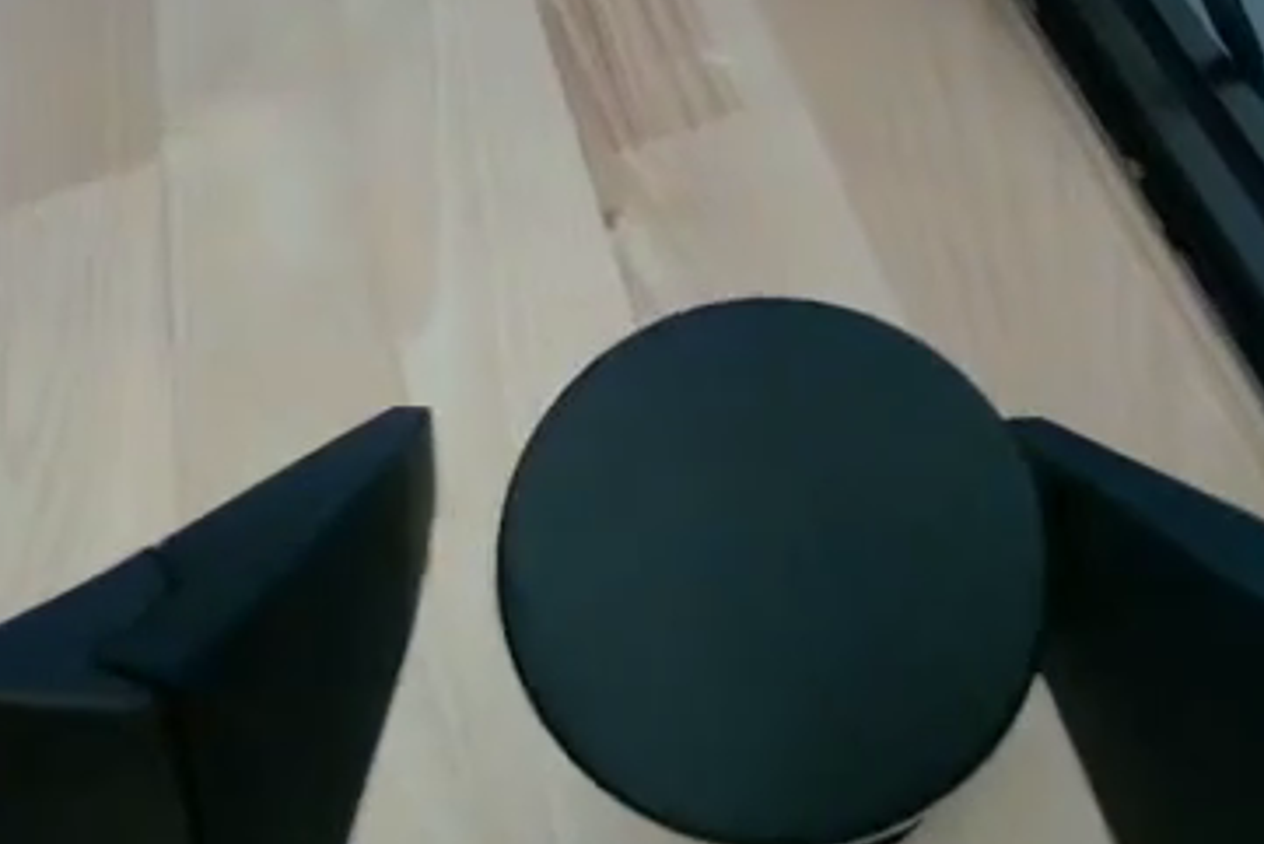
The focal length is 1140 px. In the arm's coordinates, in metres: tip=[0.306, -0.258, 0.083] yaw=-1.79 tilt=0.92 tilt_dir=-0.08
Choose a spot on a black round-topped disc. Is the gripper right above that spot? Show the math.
Black round-topped disc: at (768, 569)
Going straight down, the gripper lands at: (710, 461)
Offset right in the image ≈ 0.005 m
Offset up in the image ≈ -0.014 m
Image right, in the arm's axes = (cos(yaw), sin(yaw)) = (cos(-1.79), sin(-1.79)) = (-0.217, -0.976)
Image up, in the arm's axes = (-sin(yaw), cos(yaw)) = (0.976, -0.217)
Move = offset right × image right + offset up × image up = 0.005 × (-0.217, -0.976) + (-0.014) × (0.976, -0.217) = (-0.015, -0.002) m
Target = tip + move = (0.306, -0.258) + (-0.015, -0.002) = (0.291, -0.260) m
Distance to move = √((-0.015)² + (-0.002)²) = 0.015 m
Lined up (within 0.02 m)? 0.015 < 0.02, so yes
